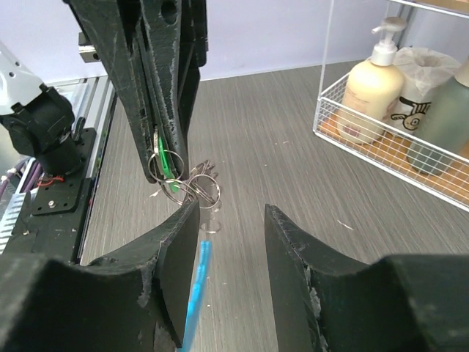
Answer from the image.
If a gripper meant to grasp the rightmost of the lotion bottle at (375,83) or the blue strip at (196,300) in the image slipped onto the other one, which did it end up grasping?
The blue strip.
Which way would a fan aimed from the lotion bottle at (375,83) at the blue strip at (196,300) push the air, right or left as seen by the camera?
Left.
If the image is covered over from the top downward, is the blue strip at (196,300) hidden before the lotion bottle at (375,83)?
No.
